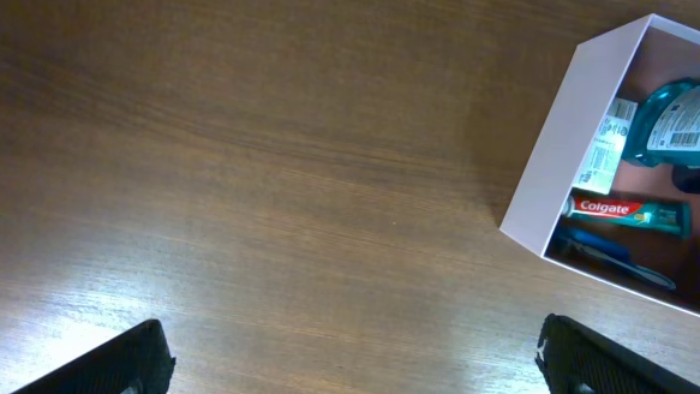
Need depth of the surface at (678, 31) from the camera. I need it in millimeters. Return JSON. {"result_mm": 270}
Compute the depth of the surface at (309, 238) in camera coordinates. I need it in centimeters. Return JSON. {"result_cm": 39.7}
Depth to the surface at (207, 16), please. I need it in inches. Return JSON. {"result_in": 14.6}
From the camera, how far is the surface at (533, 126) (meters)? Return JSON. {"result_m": 0.372}
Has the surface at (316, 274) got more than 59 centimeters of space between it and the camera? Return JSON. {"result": false}
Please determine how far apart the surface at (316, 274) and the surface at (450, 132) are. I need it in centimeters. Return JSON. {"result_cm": 19.6}
